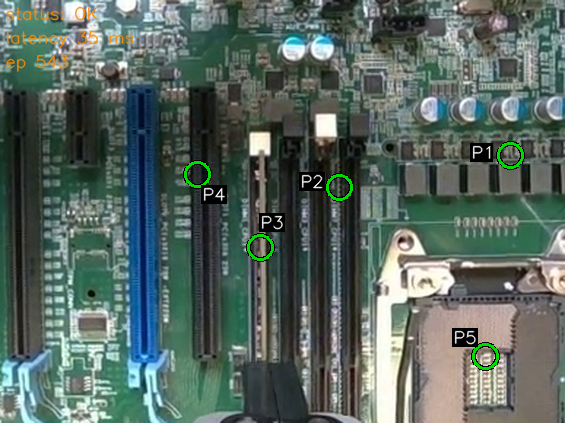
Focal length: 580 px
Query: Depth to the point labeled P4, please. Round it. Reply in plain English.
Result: About 19cm.
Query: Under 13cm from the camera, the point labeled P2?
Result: Nope
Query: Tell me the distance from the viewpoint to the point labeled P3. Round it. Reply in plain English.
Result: 20cm from the camera.
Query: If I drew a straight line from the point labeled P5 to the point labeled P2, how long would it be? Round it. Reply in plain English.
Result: approx 8cm
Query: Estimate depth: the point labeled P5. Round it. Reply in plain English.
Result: Estimated at 21cm.
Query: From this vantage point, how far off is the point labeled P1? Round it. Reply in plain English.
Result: About 20cm from the camera.
